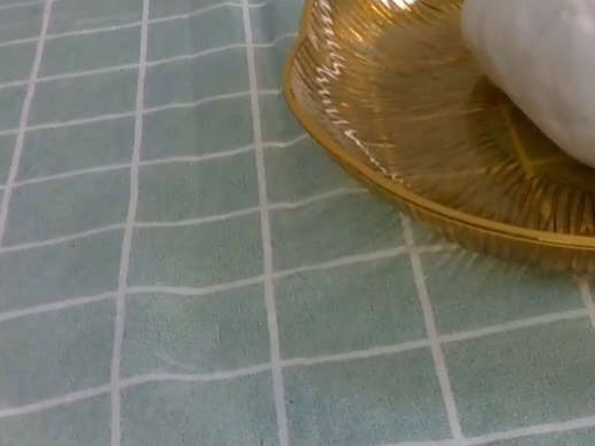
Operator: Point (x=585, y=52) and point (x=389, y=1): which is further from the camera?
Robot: Point (x=389, y=1)
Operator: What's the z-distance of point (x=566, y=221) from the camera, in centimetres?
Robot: 33.6 cm
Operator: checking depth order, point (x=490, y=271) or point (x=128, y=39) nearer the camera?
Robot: Point (x=490, y=271)
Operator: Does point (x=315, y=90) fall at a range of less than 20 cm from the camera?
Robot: No
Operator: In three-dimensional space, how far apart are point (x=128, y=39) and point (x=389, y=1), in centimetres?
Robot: 12.5 cm
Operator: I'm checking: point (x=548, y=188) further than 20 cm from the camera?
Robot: Yes
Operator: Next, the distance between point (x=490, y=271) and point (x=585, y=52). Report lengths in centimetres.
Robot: 7.6 cm
